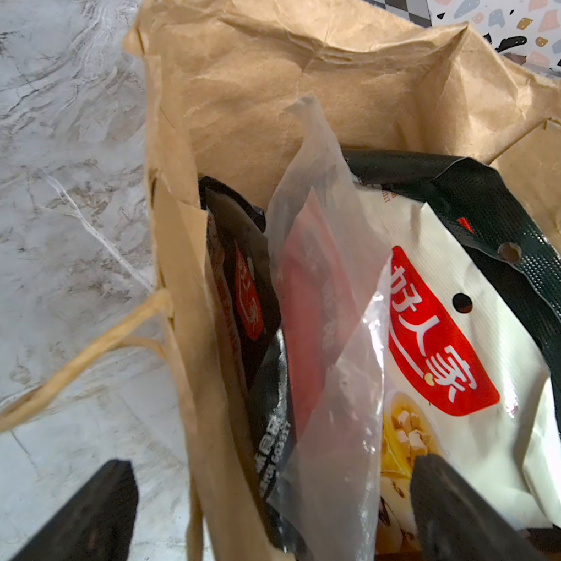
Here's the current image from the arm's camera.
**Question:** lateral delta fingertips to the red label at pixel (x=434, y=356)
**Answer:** Roughly 6.3 centimetres to the right for the red label at pixel (x=434, y=356).

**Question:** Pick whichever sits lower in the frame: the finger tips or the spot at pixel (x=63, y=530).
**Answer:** In the frame, the spot at pixel (x=63, y=530) appears lower than the finger tips.

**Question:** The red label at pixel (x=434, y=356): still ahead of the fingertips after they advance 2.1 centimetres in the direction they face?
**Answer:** yes

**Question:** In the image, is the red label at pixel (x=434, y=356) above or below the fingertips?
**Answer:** The red label at pixel (x=434, y=356) appears above the fingertips in the image.

